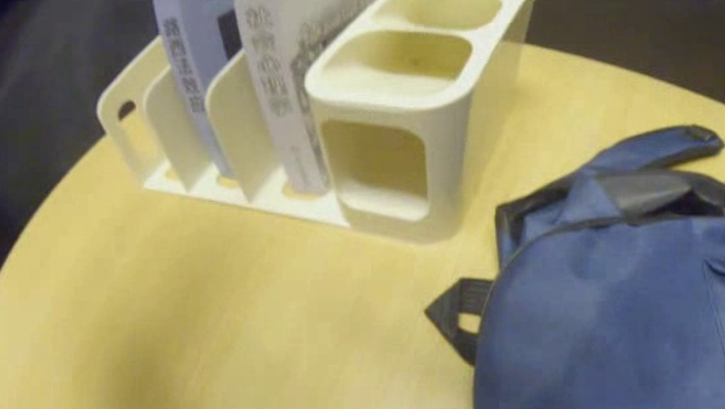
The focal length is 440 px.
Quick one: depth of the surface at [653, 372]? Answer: About 19.3 centimeters.
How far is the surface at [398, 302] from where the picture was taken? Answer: Depth: 33.7 centimeters.
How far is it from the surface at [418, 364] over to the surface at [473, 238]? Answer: That's roughly 13.1 centimeters.
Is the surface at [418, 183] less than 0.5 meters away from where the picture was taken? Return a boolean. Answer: true
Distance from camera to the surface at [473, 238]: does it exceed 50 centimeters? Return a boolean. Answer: false
